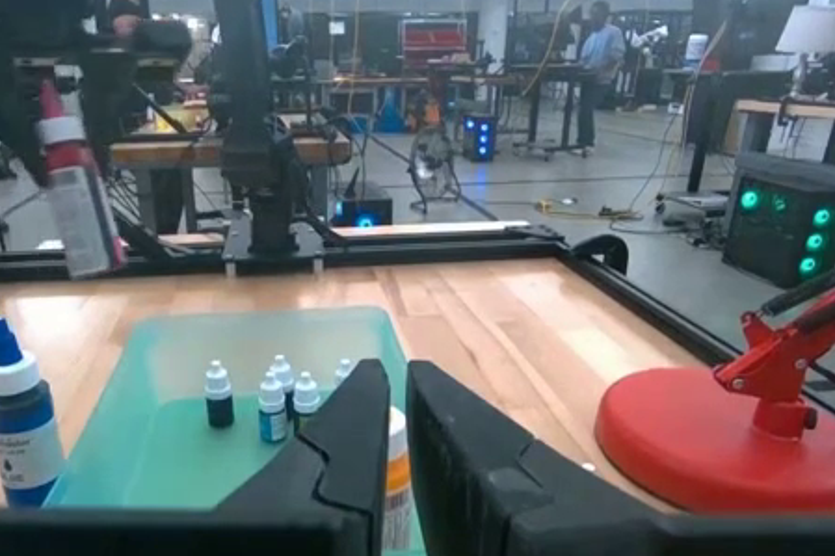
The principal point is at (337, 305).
Prompt: Determine where the tall blue bottle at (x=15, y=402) lies with respect to the gripper's fingertips, reporting x, y, z in m with camera axes x right, y down, z forward.
Response: (-0.161, 0.027, 0.171)

Prompt: how far away is the red lamp from the gripper's fingertips in x, y and z? use m and camera axes x right, y down, z forward, measuring from the fingertips.
Response: (0.224, 0.063, 0.262)

